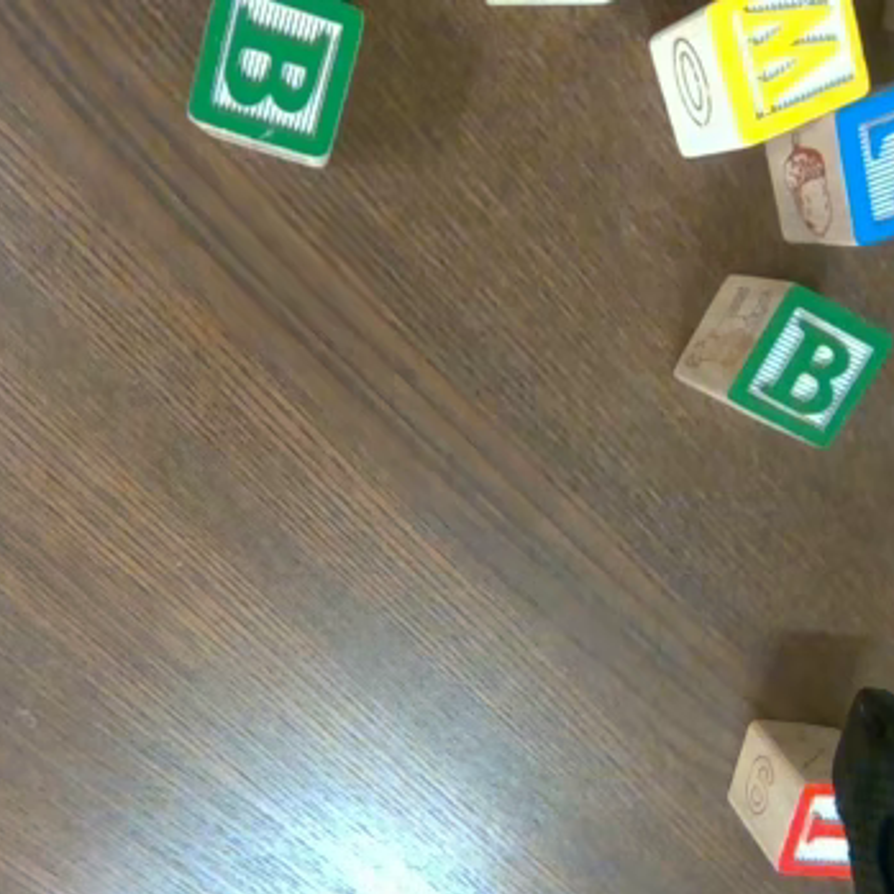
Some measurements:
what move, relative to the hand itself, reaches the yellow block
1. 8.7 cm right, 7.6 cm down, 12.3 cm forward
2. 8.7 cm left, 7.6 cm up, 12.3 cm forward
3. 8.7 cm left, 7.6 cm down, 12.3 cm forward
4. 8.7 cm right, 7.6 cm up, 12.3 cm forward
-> 4
